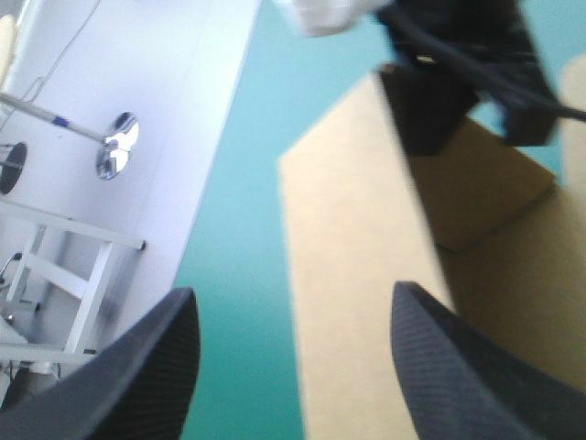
1. What is the distance between the surface at (520, 253) and the surface at (479, 316), measured point to point?
around 5.4 cm
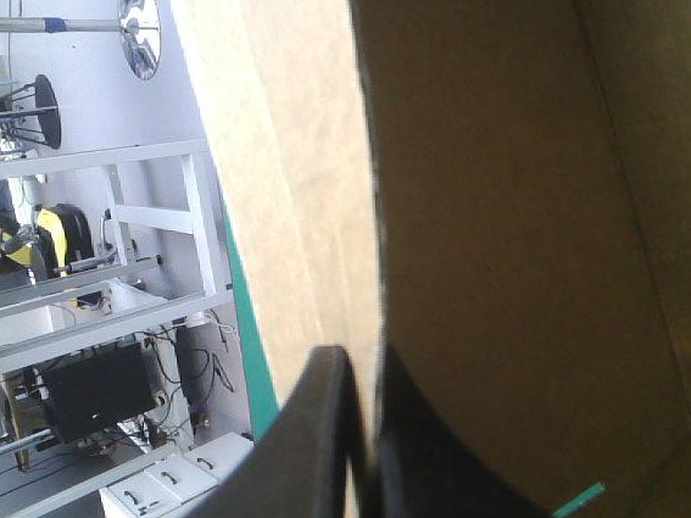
2. What is the distance between the surface at (84, 100) and the surface at (427, 511), measured point to point?
around 360.6 cm
